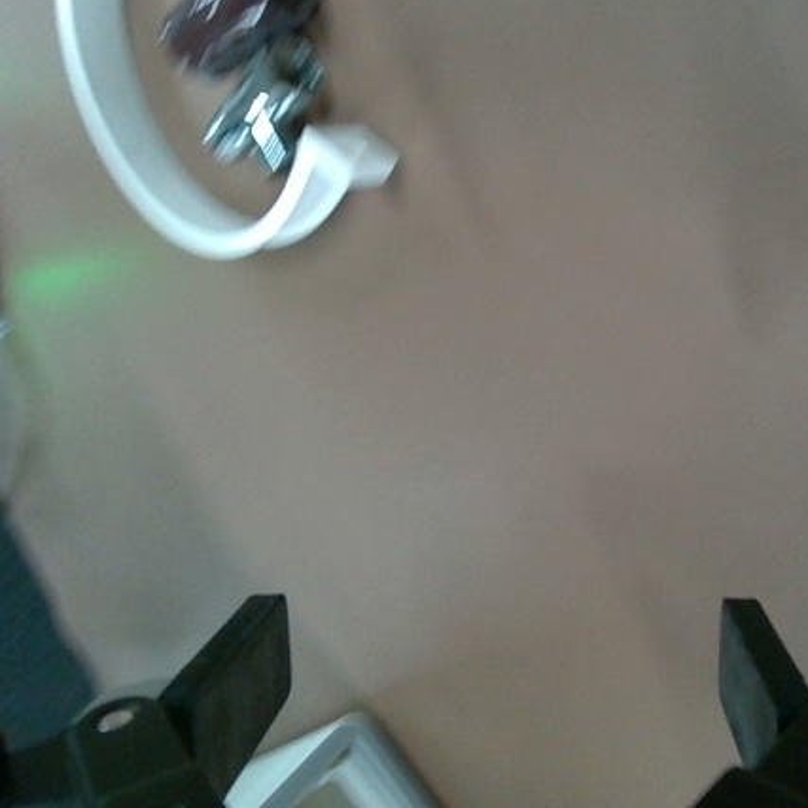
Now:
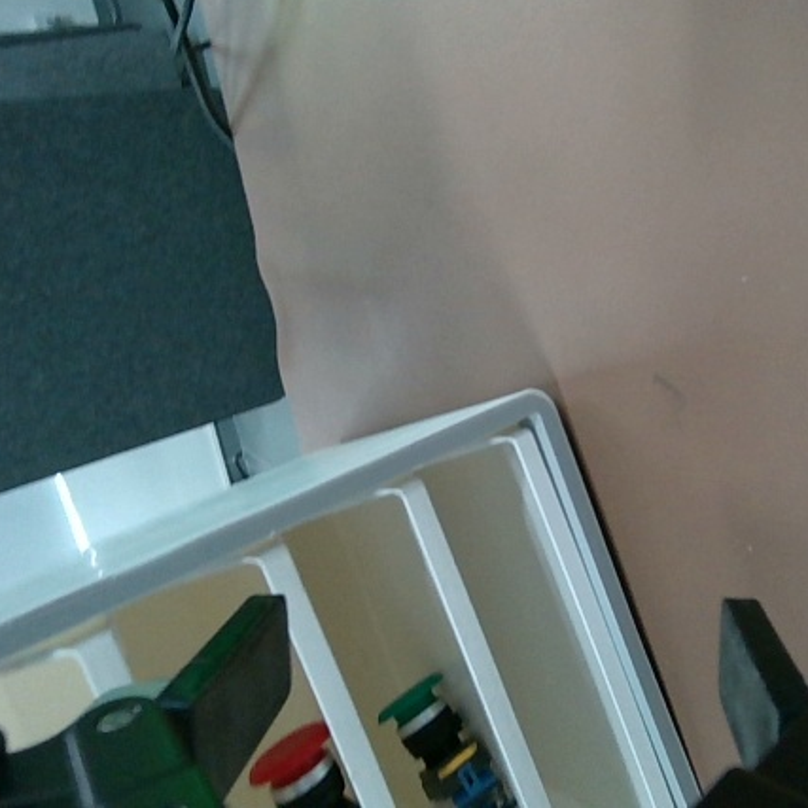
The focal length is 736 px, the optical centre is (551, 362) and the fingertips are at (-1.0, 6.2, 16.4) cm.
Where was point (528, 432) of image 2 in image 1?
[354, 754]
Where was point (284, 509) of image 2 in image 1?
out of view
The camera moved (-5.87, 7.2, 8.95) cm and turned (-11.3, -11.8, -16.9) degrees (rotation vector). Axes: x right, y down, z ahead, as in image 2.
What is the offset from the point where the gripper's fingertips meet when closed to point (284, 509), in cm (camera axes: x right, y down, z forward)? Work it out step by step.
Same point in image 1: out of view, so can't triangulate
Depth by eye: about 29.3 cm
Right of the camera = (x - centre x) * depth / focal length = (284 - 551) * 29.3 / 736 = -10.6 cm
Down from the camera = (y - centre y) * depth / focal length = (509 - 362) * 29.3 / 736 = 5.9 cm
From the fingertips = (right, down, depth) - fingertips = (-10.6, 5.9, 29.3) - (-1.0, 6.2, 16.4) = (-9.6, -0.3, 12.9) cm
Between the fingers? no
